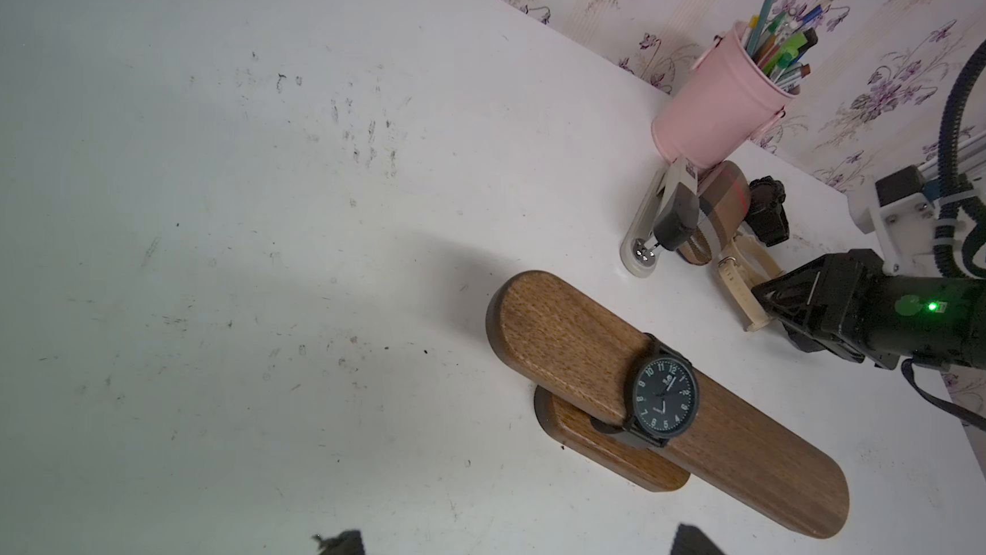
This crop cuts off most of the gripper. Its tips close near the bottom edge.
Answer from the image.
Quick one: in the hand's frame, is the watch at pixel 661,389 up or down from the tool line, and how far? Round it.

3 cm down

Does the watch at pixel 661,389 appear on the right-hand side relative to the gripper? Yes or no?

yes

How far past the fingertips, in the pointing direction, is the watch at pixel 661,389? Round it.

10 cm

